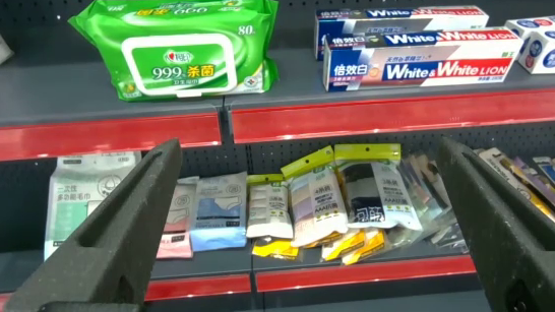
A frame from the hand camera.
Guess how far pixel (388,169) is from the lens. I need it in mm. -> 752 mm
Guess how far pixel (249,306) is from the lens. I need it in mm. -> 934 mm
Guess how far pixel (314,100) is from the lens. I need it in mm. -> 401 mm
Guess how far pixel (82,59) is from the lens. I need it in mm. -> 505 mm
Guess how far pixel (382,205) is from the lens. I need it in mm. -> 662 mm
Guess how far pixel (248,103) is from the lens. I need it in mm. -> 398 mm
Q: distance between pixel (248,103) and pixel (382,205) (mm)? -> 396 mm
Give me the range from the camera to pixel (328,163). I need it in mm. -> 783 mm
